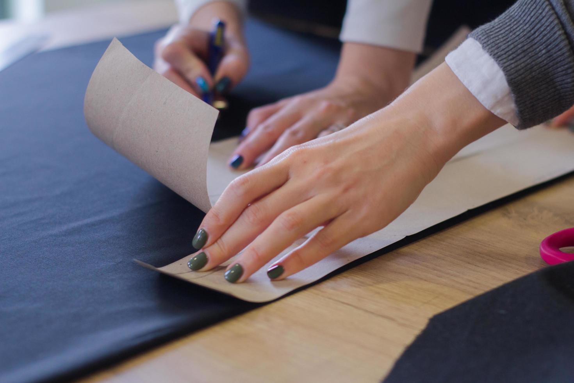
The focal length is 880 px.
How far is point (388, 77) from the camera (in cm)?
95.4
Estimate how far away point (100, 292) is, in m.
0.566
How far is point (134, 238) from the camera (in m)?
0.637
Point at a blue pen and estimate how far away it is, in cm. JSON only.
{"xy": [214, 53], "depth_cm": 100.3}
